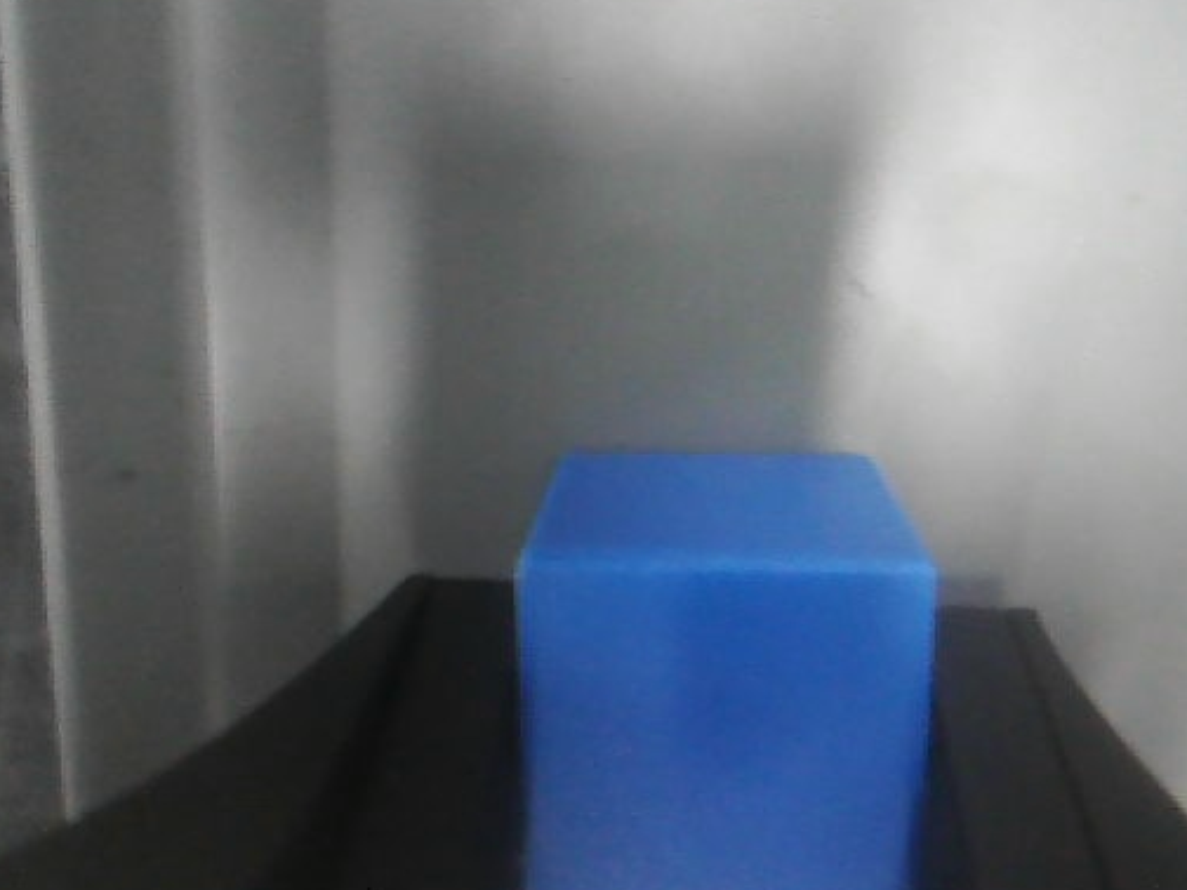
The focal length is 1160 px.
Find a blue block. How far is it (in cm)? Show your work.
Location: (728, 608)
Edge pixels: (524, 693), (929, 693)
Size in pixels = 929 - 524 = 405 px
True size ≈ 3.4 cm
Depth = focal length × true size / size in pixels = 1160 × 3.4 / 405 = 9.7 cm
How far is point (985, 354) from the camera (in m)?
0.128
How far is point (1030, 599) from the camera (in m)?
0.135
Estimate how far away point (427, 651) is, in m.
0.104
